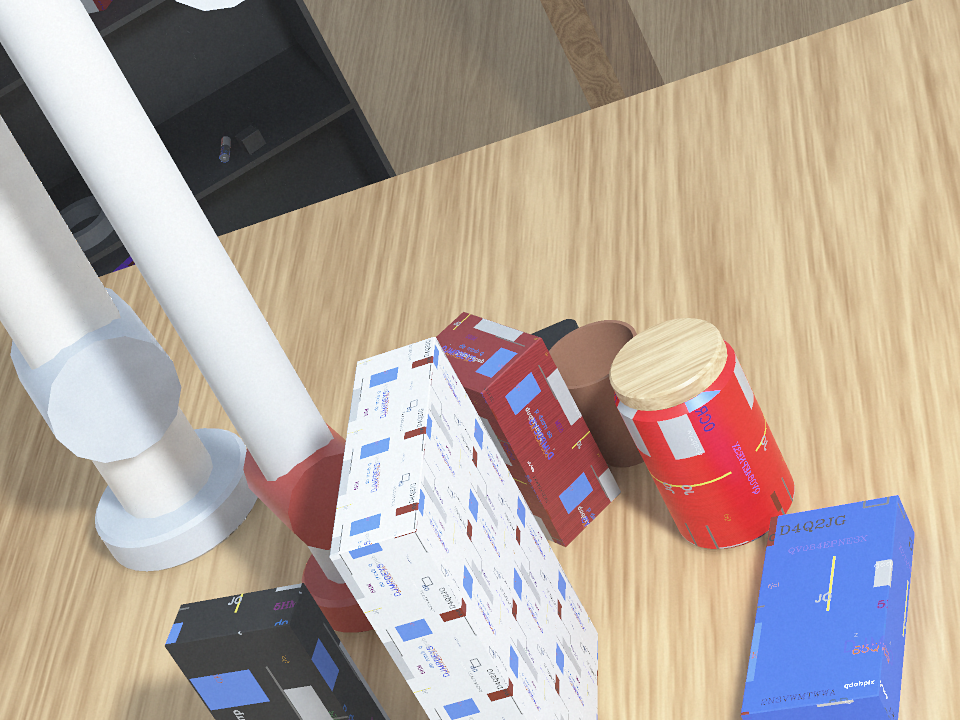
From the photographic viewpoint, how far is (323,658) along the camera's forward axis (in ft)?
5.308

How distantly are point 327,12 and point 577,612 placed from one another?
2.878 metres

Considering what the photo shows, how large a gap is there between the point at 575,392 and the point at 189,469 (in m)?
0.367

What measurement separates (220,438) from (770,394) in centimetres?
48.1

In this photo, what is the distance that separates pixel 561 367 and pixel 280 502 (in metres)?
0.242

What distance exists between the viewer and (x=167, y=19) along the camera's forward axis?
358.6 cm

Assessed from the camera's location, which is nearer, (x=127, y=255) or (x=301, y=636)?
(x=301, y=636)

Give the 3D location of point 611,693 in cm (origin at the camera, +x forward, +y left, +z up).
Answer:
(165.7, -8.9, -22.6)

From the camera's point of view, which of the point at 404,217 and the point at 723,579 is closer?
the point at 723,579

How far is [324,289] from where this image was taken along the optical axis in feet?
7.301

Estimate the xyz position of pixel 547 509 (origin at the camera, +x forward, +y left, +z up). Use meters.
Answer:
(1.777, -0.049, -0.109)

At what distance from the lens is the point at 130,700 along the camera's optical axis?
187.3 centimetres

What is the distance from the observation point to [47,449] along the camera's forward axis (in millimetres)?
2210

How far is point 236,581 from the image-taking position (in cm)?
193.5

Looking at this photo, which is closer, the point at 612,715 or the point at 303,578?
the point at 612,715

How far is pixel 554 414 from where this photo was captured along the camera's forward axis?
176.0 cm

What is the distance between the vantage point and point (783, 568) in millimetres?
1624
